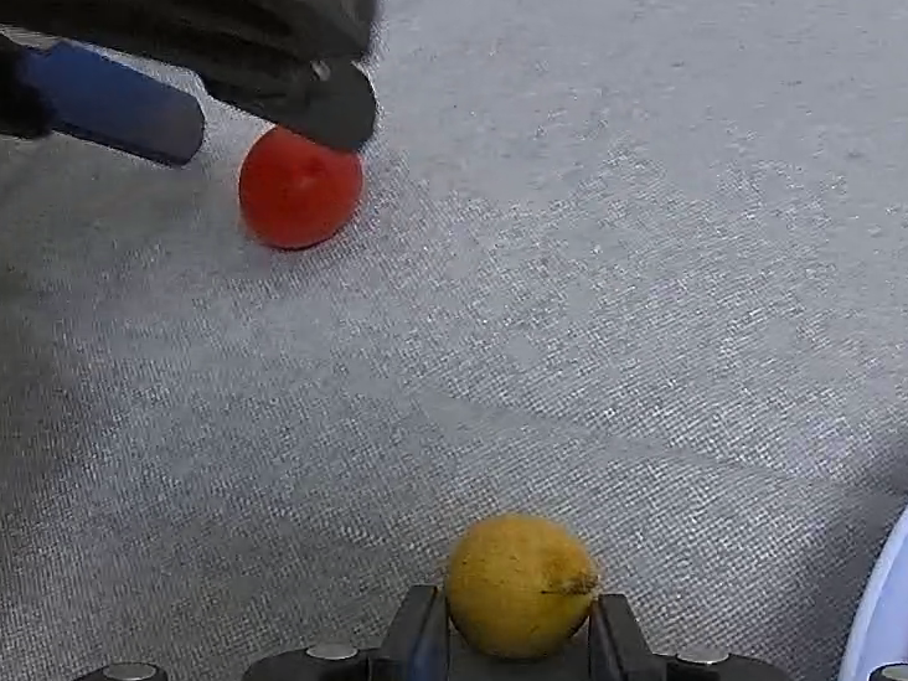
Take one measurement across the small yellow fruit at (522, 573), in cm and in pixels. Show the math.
Actual span ~ 2.5 cm
Edge pixels: (509, 660), (532, 515)
Apparent span = sqrt((532 - 509)**2 + (660 - 515)**2) = 147 px
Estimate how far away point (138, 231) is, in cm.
24.7
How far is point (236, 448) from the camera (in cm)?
20.5
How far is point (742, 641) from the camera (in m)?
0.172
